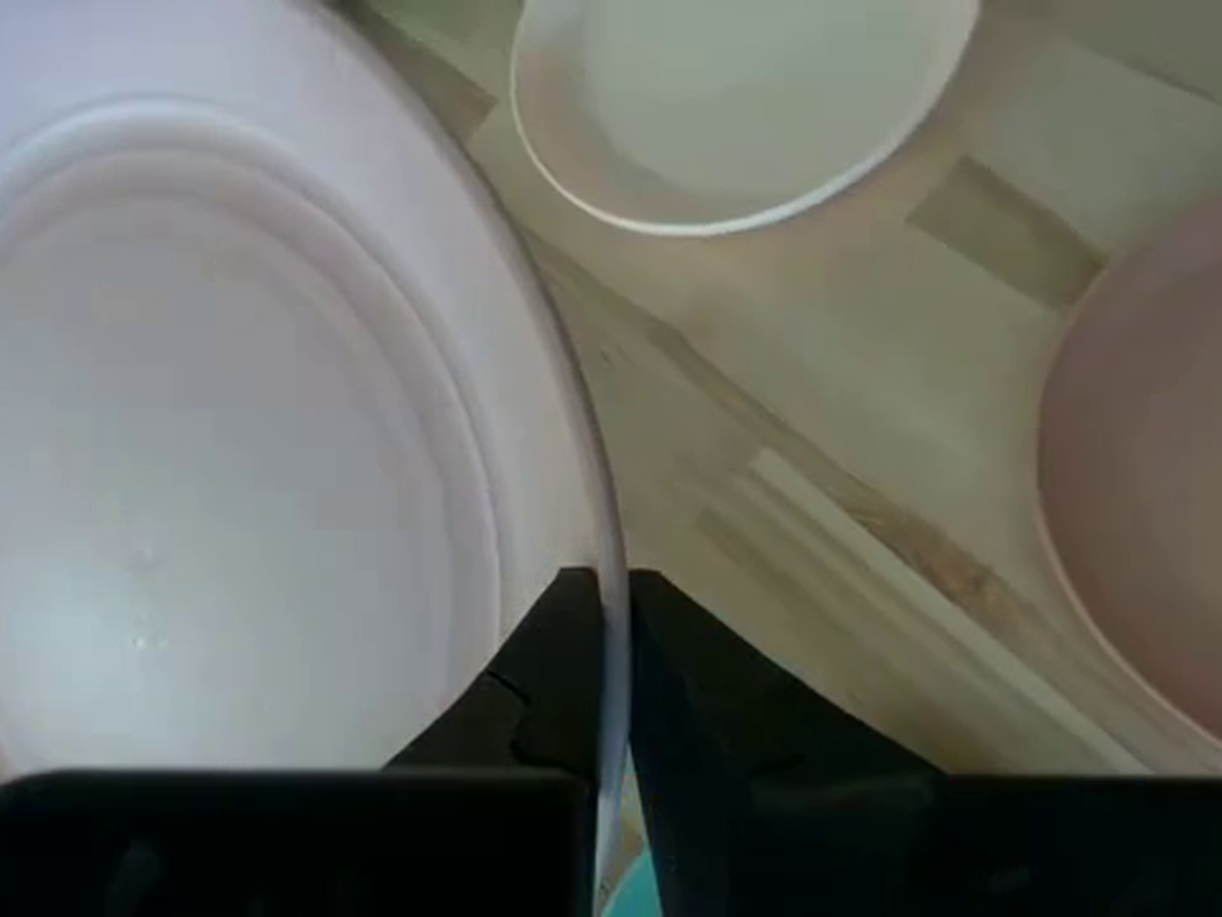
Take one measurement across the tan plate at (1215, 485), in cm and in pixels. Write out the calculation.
Real span ≈ 16.0 cm
Opposite edges: (1196, 205), (1196, 722)
Span in pixels = 722 - 205 = 517 px
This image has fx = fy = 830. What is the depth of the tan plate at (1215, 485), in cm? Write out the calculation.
Depth = focal length × real span / span in pixels = 830 × 16.0 / 517 = 25.7 cm
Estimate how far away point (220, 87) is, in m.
0.129
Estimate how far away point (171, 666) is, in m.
0.152
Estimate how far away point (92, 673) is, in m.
0.159
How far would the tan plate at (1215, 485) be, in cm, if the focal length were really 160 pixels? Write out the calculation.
Depth = focal length × real span / span in pixels = 160 × 16.0 / 517 = 5.0 cm
